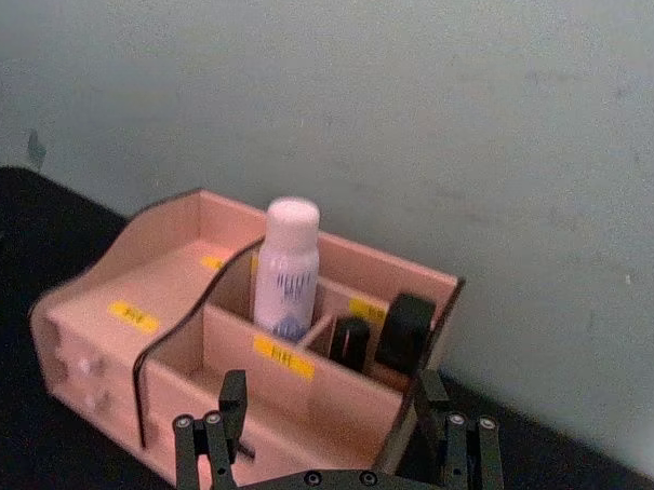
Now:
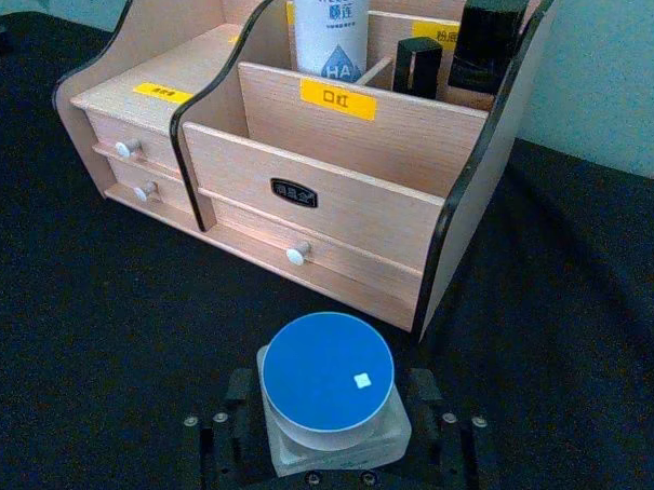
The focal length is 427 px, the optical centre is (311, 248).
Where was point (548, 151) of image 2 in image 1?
[462, 388]
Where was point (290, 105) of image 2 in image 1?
[243, 349]
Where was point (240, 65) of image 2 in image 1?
[205, 311]
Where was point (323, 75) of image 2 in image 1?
[275, 331]
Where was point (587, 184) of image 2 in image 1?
hidden
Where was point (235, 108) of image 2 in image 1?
[194, 343]
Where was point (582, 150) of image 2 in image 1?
[490, 388]
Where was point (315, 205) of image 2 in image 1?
[252, 459]
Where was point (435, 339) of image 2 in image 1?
out of view
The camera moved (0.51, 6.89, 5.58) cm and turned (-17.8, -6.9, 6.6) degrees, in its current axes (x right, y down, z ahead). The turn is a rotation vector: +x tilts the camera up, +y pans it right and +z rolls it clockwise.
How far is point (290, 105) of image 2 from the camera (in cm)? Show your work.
Same point in image 1: (243, 349)
Lens distortion: small
Corrected for the turn = (243, 349) rotated by (17.8, 6.9, -6.6) degrees = (300, 218)
Disparity in y = 218 − 105 = 113 px
Pixels from centre = 218 − 248 = -30 px
Depth = (focal length × move down − pixels from centre × move ahead) ÷ disparity = (427 × 6.89 − (-30) × 5.58) ÷ 113 = (2942.03 − (-167.4)) ÷ 113 = 3109.43 ÷ 113 = 27.5 cm
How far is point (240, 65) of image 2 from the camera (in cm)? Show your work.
Same point in image 1: (205, 311)
Lens distortion: small
Corrected for the turn = (205, 311) rotated by (17.8, 6.9, -6.6) degrees = (259, 186)
Disparity in y = 186 − 65 = 121 px
Pixels from centre = 186 − 248 = -62 px
Depth = (focal length × move down − pixels from centre × move ahead) ÷ disparity = (427 × 6.89 − (-62) × 5.58) ÷ 121 = (2942.03 − (-345.96)) ÷ 121 = 3287.99 ÷ 121 = 27.2 cm
